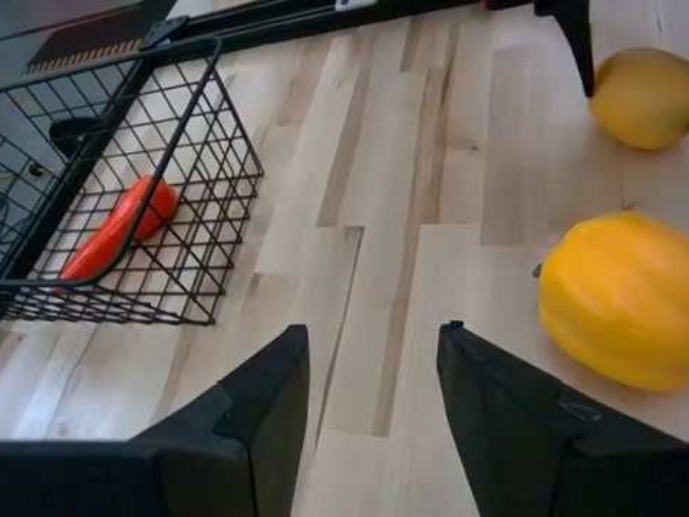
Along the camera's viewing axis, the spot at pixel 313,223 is 38.5 centimeters out.
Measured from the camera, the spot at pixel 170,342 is 36.5 centimeters away.
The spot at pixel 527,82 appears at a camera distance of 39.5 centimeters.
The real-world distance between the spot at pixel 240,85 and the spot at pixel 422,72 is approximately 21.8 centimeters.
